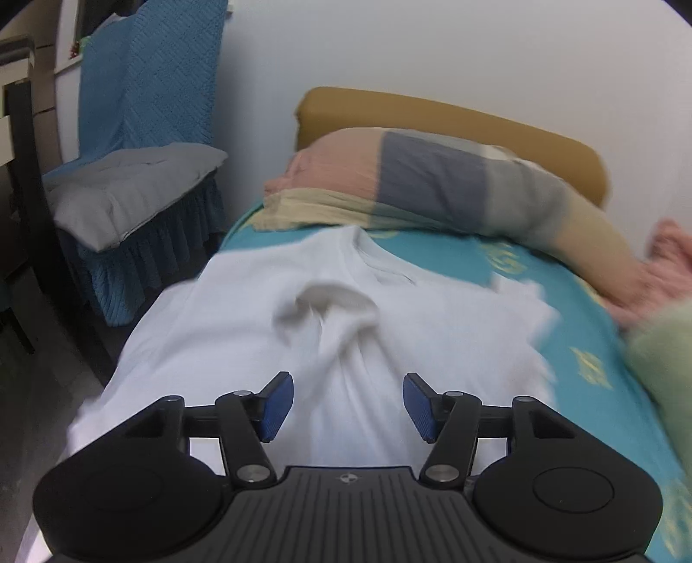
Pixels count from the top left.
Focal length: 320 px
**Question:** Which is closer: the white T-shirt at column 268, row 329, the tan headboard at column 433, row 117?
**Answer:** white T-shirt

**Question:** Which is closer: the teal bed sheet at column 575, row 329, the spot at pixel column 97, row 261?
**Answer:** teal bed sheet at column 575, row 329

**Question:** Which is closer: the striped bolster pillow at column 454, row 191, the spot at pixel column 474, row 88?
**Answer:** striped bolster pillow at column 454, row 191

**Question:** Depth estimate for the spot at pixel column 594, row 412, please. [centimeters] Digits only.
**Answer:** 22.3

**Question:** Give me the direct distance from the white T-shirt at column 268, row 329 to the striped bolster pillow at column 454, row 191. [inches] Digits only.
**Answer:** 14.3

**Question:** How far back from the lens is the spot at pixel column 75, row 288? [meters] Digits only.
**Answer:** 0.490

